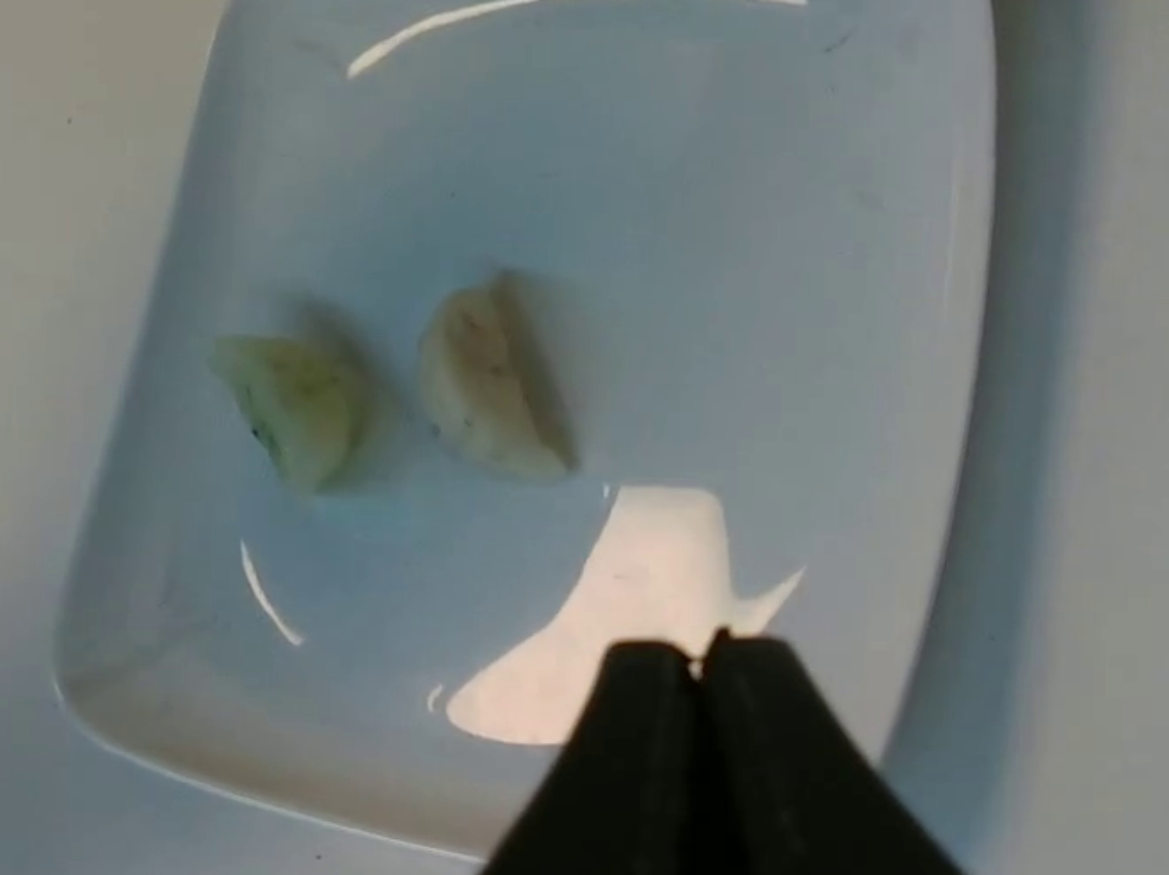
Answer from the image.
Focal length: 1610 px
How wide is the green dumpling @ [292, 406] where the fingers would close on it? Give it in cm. About 3.1cm.
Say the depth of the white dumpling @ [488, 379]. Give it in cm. About 39.2cm.
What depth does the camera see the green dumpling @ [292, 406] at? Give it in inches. About 16.2in.
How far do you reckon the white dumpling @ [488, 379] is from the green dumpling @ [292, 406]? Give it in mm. About 55mm.
